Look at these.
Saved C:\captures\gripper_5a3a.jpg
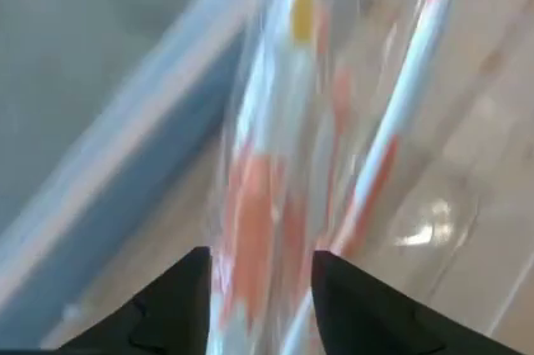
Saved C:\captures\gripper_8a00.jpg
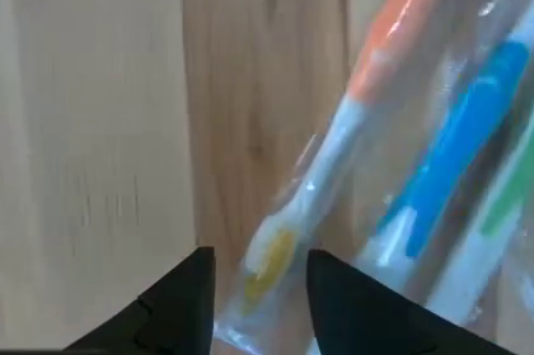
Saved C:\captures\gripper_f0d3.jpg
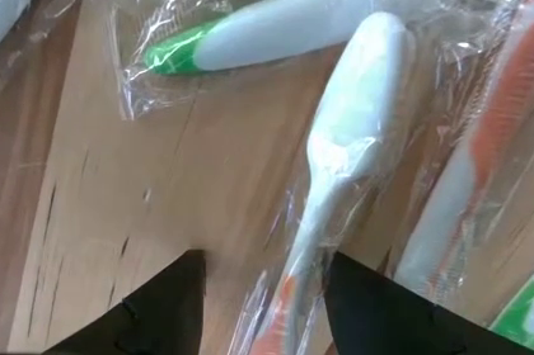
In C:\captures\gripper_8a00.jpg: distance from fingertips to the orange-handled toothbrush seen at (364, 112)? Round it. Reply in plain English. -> That's about 5cm.
